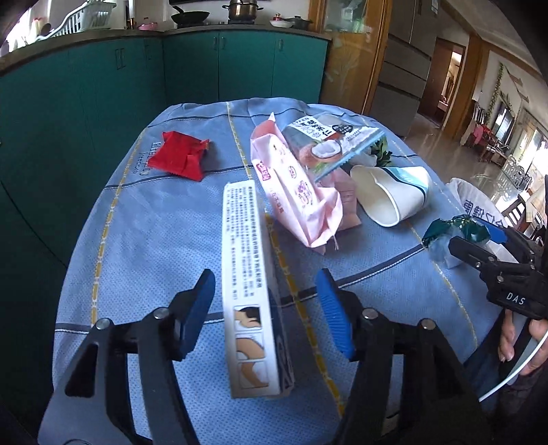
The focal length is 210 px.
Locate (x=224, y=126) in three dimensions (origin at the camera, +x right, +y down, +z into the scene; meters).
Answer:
(-0.069, -0.156, 0.323)

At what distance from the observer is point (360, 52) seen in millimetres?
928

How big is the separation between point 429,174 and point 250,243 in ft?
1.26

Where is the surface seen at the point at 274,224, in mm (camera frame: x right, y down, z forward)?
(8, 4, 186)

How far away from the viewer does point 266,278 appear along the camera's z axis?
0.304ft

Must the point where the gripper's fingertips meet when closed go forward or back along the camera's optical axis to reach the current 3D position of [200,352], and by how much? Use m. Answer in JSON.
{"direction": "back", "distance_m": 0.020}

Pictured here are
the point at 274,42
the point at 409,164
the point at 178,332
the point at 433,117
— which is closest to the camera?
the point at 178,332

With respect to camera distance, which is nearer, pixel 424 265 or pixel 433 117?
pixel 424 265

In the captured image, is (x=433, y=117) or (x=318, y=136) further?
(x=433, y=117)

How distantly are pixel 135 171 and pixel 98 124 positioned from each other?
24.21 inches

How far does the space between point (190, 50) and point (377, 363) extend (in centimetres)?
176.3

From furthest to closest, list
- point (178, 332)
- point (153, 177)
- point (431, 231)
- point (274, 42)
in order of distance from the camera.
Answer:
point (274, 42), point (153, 177), point (431, 231), point (178, 332)

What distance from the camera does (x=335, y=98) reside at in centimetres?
136.7

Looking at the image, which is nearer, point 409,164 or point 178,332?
point 178,332

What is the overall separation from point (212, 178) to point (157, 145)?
13.3 centimetres

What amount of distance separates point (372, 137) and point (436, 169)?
2059 mm

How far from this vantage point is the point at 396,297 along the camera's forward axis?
144mm

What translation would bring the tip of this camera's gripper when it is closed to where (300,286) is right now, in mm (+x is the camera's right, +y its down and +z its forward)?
(26, 14, 18)

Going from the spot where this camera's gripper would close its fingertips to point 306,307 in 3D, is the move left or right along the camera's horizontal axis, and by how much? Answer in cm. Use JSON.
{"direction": "right", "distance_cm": 2.9}

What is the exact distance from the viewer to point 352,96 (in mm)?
1146

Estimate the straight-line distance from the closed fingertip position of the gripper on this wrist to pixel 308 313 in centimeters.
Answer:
4.3

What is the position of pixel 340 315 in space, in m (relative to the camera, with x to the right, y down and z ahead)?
(0.030, 0.039, 0.075)

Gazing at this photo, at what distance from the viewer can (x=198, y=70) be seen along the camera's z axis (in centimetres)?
123.6

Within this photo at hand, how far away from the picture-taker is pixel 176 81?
1260 mm

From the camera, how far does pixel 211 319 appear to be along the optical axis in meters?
0.13

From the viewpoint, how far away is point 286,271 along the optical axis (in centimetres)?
15.6

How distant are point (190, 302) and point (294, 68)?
179.9 cm
